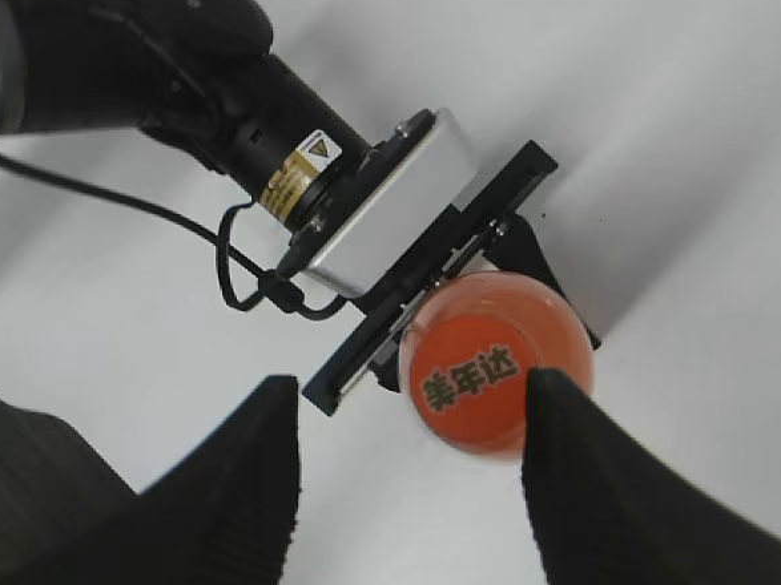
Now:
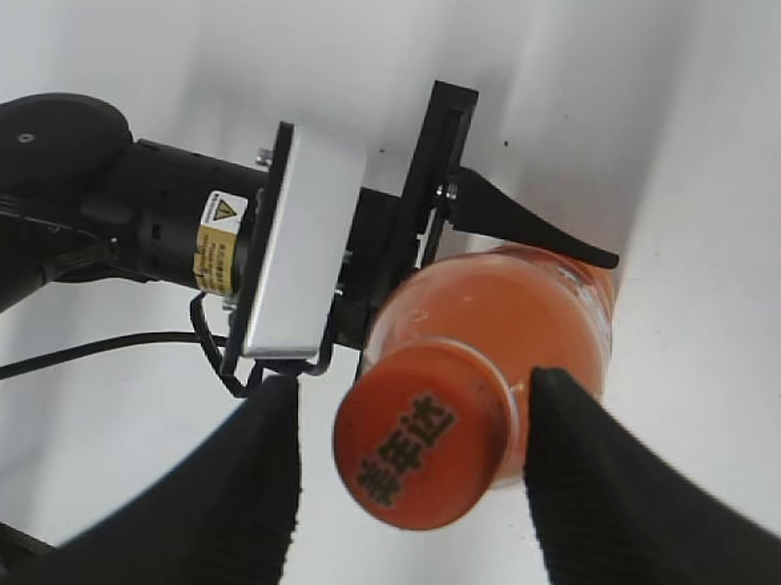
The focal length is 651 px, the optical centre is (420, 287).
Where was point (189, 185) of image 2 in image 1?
[302, 115]
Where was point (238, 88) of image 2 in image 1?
[354, 52]
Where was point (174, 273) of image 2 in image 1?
[249, 176]
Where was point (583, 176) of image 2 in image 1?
[594, 269]
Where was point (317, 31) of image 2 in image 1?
[444, 44]
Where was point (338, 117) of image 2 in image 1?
hidden
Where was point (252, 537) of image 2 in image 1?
on the gripper
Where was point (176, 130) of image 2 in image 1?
hidden
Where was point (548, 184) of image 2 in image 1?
[564, 261]
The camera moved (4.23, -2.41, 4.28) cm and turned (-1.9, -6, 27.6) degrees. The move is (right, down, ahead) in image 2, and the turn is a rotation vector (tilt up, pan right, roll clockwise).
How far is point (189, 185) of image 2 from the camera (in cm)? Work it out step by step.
In image 1: (302, 115)
Lens distortion: small
With the camera's turn undone = (302, 115) rotated by (1.9, 6, -27.6) degrees = (298, 154)
Parallax in x = 298 − 189 = 109 px
Pixels from centre = 298 − 420 = -122 px
Depth = (focal length × move right − pixels from centre × move ahead) ÷ parallax = (651 × 4.23 − (-122) × 4.28) ÷ 109 = (2753.73 − (-522.16)) ÷ 109 = 3275.89 ÷ 109 = 30.1 cm
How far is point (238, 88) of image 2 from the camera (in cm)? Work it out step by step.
In image 1: (354, 52)
Lens distortion: small
With the camera's turn undone = (354, 52) rotated by (1.9, 6, -27.6) degrees = (313, 73)
Parallax in x = 313 − 238 = 75 px
Pixels from centre = 313 − 420 = -107 px
Depth = (focal length × move right − pixels from centre × move ahead) ÷ parallax = (651 × 4.23 − (-107) × 4.28) ÷ 75 = (2753.73 − (-457.96)) ÷ 75 = 3211.69 ÷ 75 = 42.8 cm
